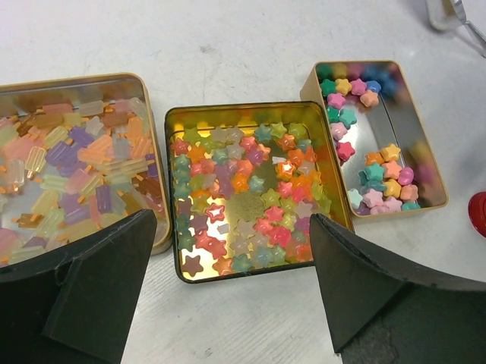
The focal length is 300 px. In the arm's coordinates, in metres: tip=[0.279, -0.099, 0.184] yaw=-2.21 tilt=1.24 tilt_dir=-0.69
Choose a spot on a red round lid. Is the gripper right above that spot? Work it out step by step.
Red round lid: pixel (476, 208)
Where the gripper would land: (215, 256)
Offset right in the image ≈ 0.318 m
Offset up in the image ≈ 0.066 m
Image right, in the arm's axes = (cos(yaw), sin(yaw)) = (cos(-2.21), sin(-2.21)) = (-0.597, -0.803)
Image up, in the arm's axes = (-sin(yaw), cos(yaw)) = (0.803, -0.597)
Move = offset right · image right + offset up · image up = 0.318 · (-0.597, -0.803) + 0.066 · (0.803, -0.597) = (-0.137, -0.295) m
Goal = tip + move = (0.279, -0.099) + (-0.137, -0.295) = (0.142, -0.394) m
Distance to move = √((-0.137)² + (-0.295)²) = 0.325 m
Lined up (within 0.02 m)? 0.325 ≥ 0.02, so no
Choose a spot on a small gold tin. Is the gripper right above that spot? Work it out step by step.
Small gold tin: pixel (20, 98)
Where the gripper would land: (215, 256)
Offset right in the image ≈ -0.210 m
Offset up in the image ≈ 0.152 m
Image right, in the arm's axes = (cos(yaw), sin(yaw)) = (cos(-2.21), sin(-2.21)) = (-0.597, -0.803)
Image up, in the arm's axes = (-sin(yaw), cos(yaw)) = (0.803, -0.597)
Move = offset right · image right + offset up · image up = -0.210 · (-0.597, -0.803) + 0.152 · (0.803, -0.597) = (0.247, 0.078) m
Goal = tip + move = (0.279, -0.099) + (0.247, 0.078) = (0.526, -0.021) m
Distance to move = √(0.247² + 0.078²) = 0.259 m
Lined up (within 0.02 m)? 0.259 ≥ 0.02, so no
